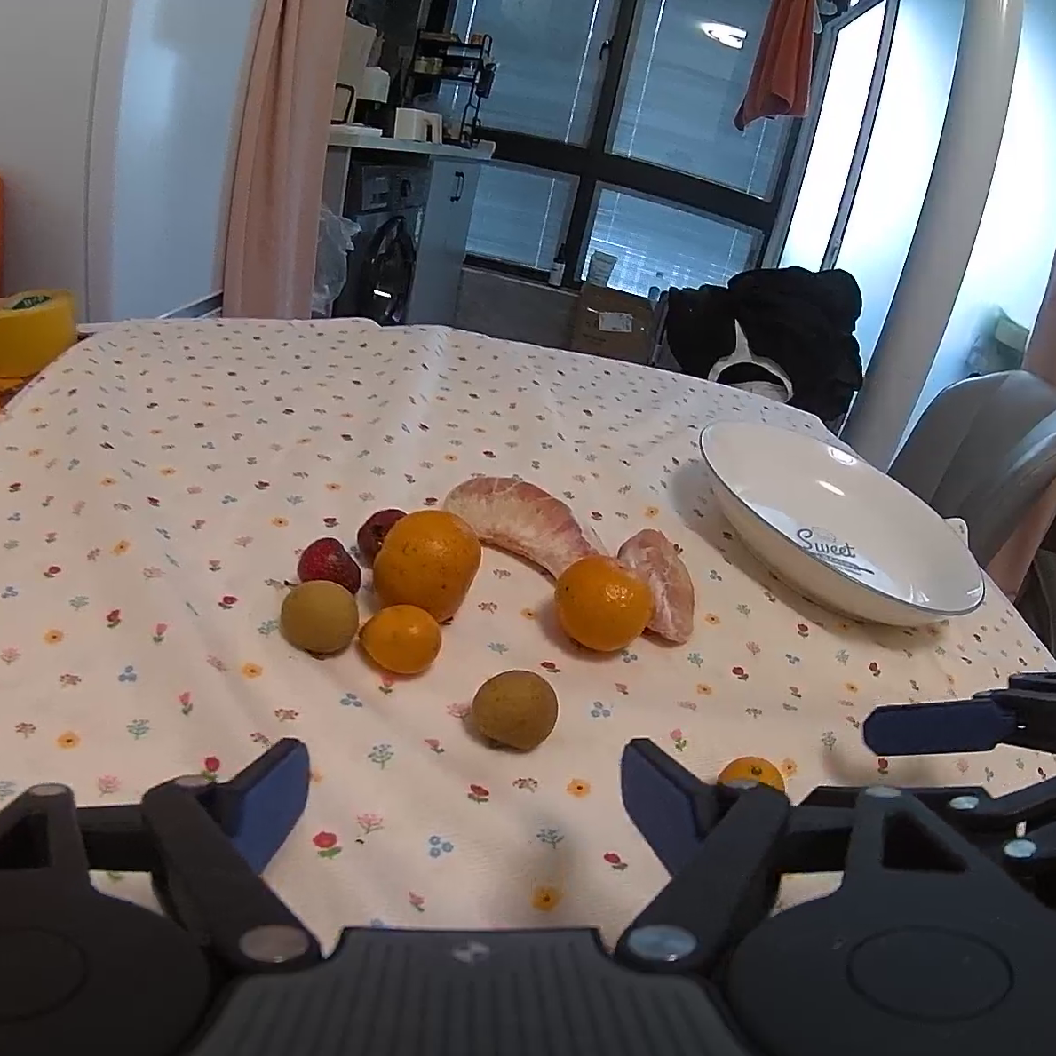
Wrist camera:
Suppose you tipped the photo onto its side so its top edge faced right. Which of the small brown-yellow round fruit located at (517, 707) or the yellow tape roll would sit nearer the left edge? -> The small brown-yellow round fruit
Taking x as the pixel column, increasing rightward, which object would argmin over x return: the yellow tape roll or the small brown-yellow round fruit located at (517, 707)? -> The yellow tape roll
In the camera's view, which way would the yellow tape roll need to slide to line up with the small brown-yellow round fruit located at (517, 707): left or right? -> Right
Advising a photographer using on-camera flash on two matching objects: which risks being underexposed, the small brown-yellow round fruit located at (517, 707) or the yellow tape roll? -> The yellow tape roll
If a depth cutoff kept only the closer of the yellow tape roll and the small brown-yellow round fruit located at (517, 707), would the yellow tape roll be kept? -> No
